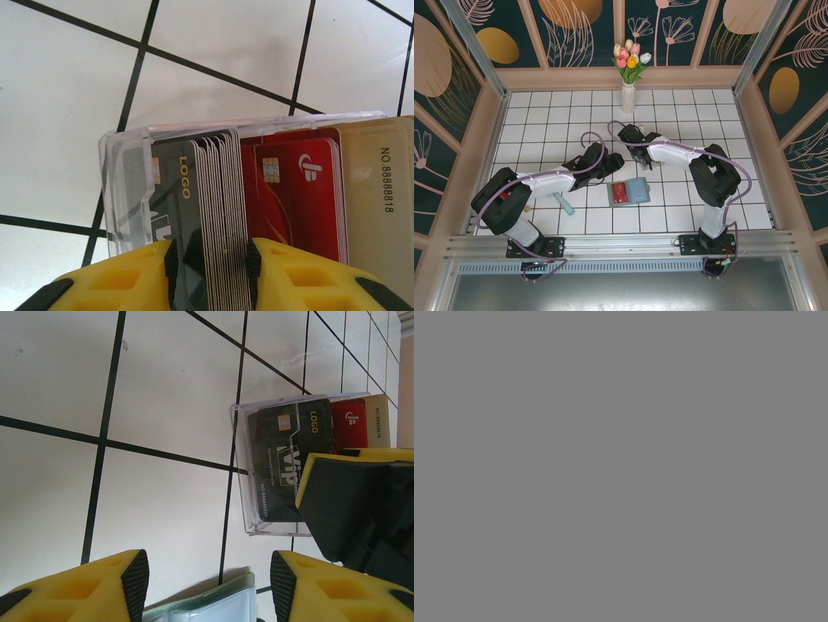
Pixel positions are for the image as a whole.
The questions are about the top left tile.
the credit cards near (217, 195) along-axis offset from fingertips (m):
0.007
